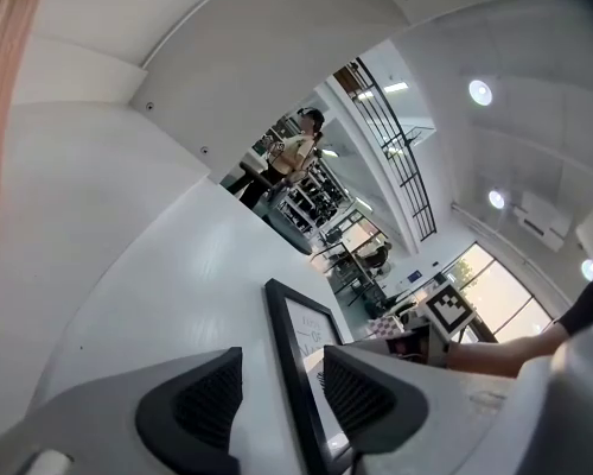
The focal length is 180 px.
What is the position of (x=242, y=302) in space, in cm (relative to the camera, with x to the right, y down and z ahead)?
(-5.1, 6.1, 15.7)

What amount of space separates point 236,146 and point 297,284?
0.259 meters

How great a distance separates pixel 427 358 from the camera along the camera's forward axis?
16.1 centimetres

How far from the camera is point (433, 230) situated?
572.2 centimetres

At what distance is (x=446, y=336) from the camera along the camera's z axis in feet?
0.520

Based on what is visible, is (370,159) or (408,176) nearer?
(370,159)

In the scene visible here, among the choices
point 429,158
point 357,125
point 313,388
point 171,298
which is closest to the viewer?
point 171,298

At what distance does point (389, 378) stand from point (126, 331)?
130 millimetres

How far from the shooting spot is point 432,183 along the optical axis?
199.15 inches

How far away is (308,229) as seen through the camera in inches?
202.42

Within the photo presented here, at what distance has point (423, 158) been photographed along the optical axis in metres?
4.686

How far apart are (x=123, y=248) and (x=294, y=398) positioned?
0.169m

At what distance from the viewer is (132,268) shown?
0.289 feet

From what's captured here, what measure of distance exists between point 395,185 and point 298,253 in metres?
5.243

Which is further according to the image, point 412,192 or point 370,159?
point 412,192

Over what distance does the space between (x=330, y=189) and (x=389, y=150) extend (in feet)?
6.624

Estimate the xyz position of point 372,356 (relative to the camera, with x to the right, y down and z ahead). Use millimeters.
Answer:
(44, 65, 83)

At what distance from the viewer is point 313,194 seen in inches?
186.66

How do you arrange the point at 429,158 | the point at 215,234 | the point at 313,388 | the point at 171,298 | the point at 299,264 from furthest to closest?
the point at 429,158, the point at 299,264, the point at 215,234, the point at 313,388, the point at 171,298

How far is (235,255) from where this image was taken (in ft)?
0.669

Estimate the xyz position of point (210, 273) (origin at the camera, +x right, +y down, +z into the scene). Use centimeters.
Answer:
(-7.8, 3.2, 14.9)

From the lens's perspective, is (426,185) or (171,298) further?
(426,185)

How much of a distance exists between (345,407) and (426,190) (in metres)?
6.781
